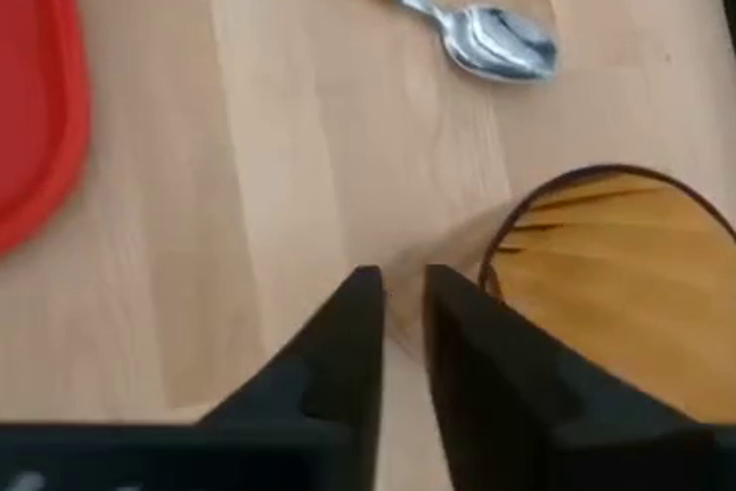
<question>From the wrist camera view, is the amber cup seen at (633, 287) on the gripper's left side? True or false?</question>
<answer>False.</answer>
<question>How much farther forward along the approach axis is the amber cup seen at (633, 287) than the fingertips? Round it.</question>
<answer>About 8 centimetres.</answer>
